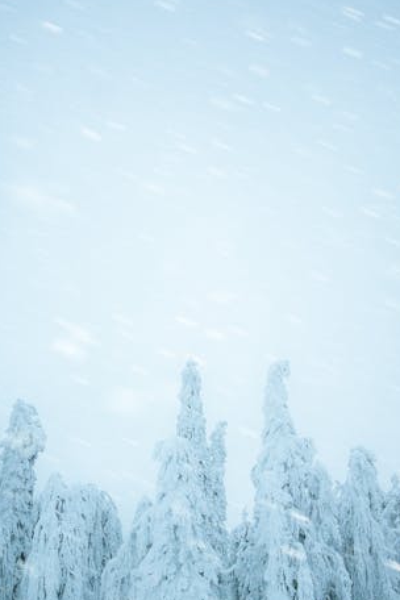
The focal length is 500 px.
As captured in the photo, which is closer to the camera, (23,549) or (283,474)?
(283,474)

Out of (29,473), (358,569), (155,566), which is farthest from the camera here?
(29,473)

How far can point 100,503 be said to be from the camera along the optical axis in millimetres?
22878

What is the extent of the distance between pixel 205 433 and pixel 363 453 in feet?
26.3

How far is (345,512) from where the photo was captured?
21.1 meters

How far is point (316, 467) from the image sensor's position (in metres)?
18.8

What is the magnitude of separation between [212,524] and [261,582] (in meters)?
3.25

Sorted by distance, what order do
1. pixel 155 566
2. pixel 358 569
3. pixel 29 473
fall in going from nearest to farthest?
pixel 155 566 → pixel 358 569 → pixel 29 473

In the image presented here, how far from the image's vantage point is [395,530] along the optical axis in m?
26.2

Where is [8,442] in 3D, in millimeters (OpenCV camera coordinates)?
(-9281, 7040, 23567)

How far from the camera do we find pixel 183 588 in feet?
50.6

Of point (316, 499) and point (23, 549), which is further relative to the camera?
point (23, 549)

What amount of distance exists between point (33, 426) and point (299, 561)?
14115 mm

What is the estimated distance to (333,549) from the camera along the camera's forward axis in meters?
18.0

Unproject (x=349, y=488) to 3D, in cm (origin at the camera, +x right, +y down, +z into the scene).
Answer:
(671, 856, 2154)

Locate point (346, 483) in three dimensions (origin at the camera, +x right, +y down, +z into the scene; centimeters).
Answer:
(668, 845, 2189)

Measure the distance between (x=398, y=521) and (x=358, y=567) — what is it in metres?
8.87

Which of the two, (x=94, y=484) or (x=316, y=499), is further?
(x=94, y=484)

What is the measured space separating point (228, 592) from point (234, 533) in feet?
27.5

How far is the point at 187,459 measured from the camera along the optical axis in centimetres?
1783

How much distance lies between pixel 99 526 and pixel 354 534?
11561mm

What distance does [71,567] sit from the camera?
744 inches

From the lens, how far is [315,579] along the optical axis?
16237 mm
